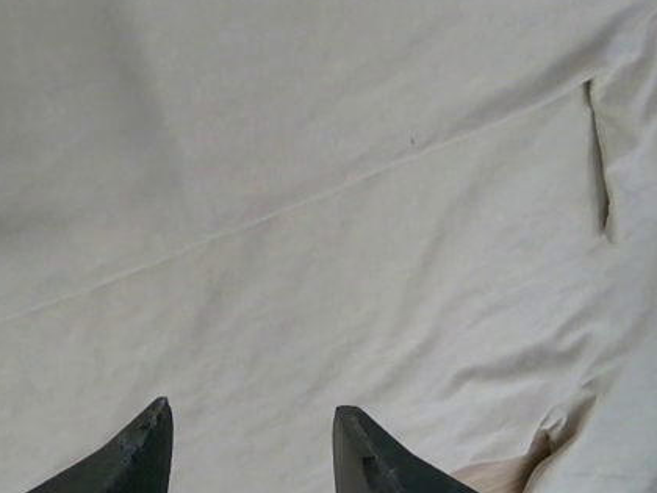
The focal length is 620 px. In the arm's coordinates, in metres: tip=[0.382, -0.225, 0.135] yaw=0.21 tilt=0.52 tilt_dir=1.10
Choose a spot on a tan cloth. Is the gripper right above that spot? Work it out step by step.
Tan cloth: pixel (263, 193)
Where the gripper would land: (158, 253)
Error right in the picture ≈ 0.043 m
Error up in the picture ≈ 0.020 m
Picture right, in the arm's axes = (cos(yaw), sin(yaw)) = (cos(0.21), sin(0.21)) = (0.978, 0.208)
Picture up, in the arm's axes = (-sin(yaw), cos(yaw)) = (-0.208, 0.978)
Move = error right * picture right + error up * picture up = 0.043 * (0.978, 0.208) + 0.020 * (-0.208, 0.978) = (0.038, 0.029) m
New position = tip + move = (0.382, -0.225) + (0.038, 0.029) = (0.420, -0.196) m
Distance to move = sqrt(0.038^2 + 0.029^2) = 0.048 m
Lined up (within 0.02 m)? 0.048 >= 0.02, so no
